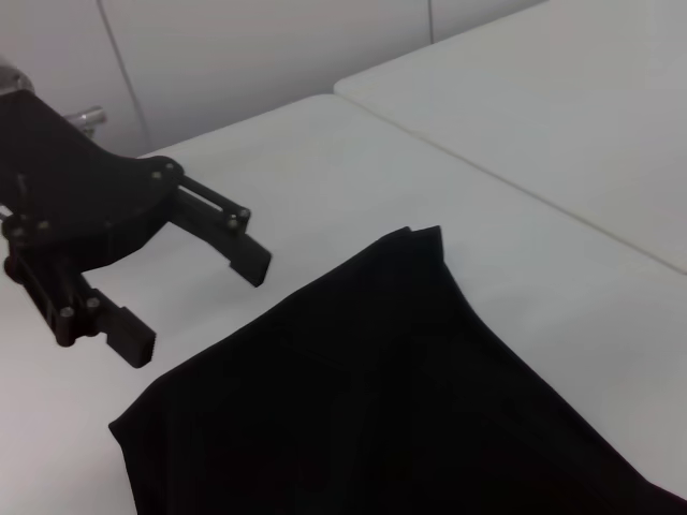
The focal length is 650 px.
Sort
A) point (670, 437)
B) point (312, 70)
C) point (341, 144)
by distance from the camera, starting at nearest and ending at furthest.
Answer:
point (670, 437)
point (341, 144)
point (312, 70)

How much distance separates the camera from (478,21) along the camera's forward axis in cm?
91.3

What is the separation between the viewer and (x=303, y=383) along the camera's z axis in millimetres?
389

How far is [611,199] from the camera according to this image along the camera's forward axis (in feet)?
1.677

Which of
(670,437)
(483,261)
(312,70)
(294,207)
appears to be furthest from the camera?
(312,70)

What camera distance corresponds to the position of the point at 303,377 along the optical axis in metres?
0.394

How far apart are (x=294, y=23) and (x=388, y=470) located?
2.008ft

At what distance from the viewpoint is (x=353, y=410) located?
1.206 ft

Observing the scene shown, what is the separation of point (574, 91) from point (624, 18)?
0.222 metres

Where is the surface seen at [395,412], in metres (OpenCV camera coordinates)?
(0.026, 0.086, 0.365)

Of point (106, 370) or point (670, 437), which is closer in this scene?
point (670, 437)

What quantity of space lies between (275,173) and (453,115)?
7.77 inches

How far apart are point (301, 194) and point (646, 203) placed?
28.8 cm

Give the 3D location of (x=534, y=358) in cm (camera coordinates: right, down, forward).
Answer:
(11.0, 5.9, 38.9)

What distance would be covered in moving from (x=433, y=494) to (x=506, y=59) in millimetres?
594

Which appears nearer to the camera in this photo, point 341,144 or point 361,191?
point 361,191

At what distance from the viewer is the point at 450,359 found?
15.38 inches

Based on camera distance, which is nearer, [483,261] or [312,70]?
[483,261]

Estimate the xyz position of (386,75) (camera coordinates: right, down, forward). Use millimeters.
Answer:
(45, -227, 802)

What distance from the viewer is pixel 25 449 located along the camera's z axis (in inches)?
15.44

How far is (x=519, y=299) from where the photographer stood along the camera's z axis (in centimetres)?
43.3

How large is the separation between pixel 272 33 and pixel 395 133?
235 mm

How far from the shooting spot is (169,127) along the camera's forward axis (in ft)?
2.581
